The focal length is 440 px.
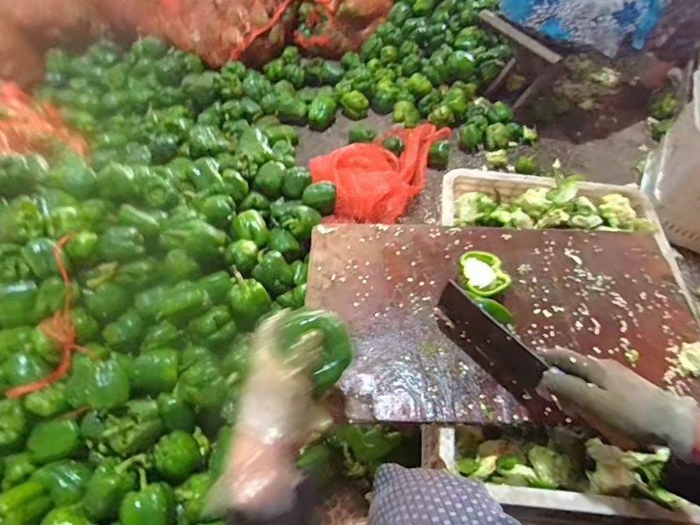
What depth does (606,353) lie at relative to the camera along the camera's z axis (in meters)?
0.55

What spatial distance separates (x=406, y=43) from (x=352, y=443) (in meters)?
1.32

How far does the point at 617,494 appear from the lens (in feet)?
1.53

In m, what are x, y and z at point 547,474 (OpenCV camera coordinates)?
(0.226, 0.241, 0.491)

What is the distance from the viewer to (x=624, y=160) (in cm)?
132.9

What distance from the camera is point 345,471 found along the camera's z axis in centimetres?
74.9

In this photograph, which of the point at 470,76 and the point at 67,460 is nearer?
the point at 67,460

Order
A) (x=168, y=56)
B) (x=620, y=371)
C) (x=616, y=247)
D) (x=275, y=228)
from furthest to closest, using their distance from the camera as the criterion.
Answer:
1. (x=168, y=56)
2. (x=275, y=228)
3. (x=616, y=247)
4. (x=620, y=371)

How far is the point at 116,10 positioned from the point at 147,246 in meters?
1.10

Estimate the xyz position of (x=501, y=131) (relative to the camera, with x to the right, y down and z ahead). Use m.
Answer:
(0.451, -0.387, 1.283)

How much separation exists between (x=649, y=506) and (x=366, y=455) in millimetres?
386

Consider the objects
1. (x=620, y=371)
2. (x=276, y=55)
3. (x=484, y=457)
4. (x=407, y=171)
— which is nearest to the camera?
(x=620, y=371)

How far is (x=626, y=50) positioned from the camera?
116.8cm

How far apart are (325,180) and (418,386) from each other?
2.009 ft

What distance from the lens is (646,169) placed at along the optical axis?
1235mm

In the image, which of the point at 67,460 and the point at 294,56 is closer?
the point at 67,460

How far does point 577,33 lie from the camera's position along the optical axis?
1.18 meters

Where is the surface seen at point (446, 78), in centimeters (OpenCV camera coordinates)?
(32.4, -61.3, 145.2)

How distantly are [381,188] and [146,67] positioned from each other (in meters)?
0.89

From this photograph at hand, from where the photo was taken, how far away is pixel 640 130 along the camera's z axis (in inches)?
56.88

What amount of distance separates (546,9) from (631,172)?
0.54 metres

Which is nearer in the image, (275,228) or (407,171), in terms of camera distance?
(275,228)

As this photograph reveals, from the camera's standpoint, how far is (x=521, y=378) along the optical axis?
1.699 ft
